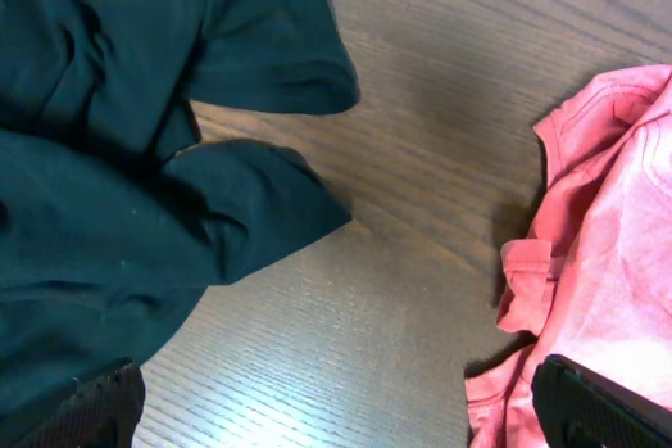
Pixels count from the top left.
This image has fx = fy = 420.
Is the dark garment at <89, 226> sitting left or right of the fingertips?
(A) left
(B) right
A
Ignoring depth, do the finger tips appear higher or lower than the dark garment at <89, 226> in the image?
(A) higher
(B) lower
B
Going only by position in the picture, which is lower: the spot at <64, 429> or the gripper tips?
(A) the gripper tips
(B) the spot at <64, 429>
B
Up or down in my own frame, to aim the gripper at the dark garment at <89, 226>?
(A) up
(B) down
B
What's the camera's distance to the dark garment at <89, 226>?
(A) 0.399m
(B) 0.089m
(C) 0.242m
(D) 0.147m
C
